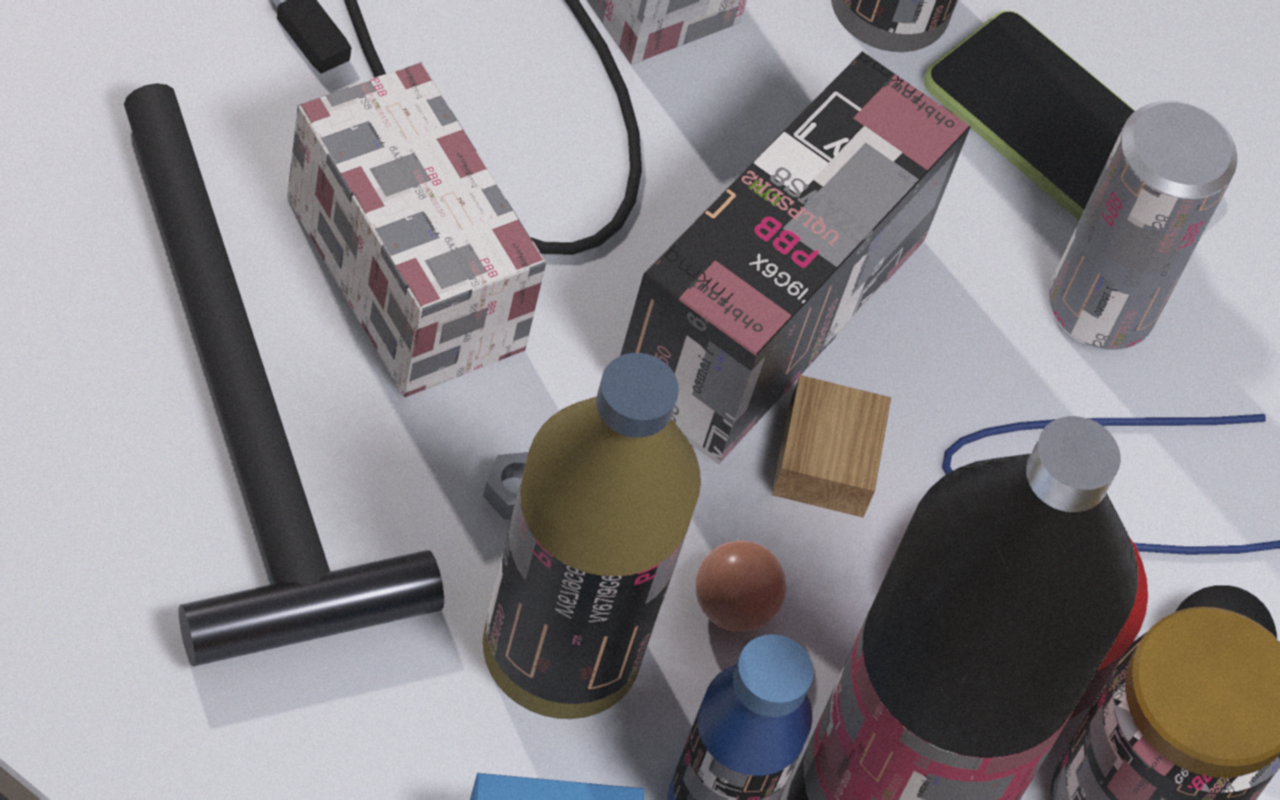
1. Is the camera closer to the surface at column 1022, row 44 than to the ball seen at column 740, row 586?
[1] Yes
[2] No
[2]
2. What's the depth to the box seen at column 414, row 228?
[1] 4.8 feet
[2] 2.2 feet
[1]
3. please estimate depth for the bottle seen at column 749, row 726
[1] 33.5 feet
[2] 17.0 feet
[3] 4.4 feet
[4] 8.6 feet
[3]
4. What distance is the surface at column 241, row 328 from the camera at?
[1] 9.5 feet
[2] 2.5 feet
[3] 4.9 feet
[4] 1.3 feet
[3]
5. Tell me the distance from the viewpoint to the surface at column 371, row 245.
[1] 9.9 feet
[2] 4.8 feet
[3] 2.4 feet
[2]
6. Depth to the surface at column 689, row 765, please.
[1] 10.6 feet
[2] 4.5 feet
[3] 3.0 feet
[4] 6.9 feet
[2]
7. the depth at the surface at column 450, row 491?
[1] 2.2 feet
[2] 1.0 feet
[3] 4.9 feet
[3]
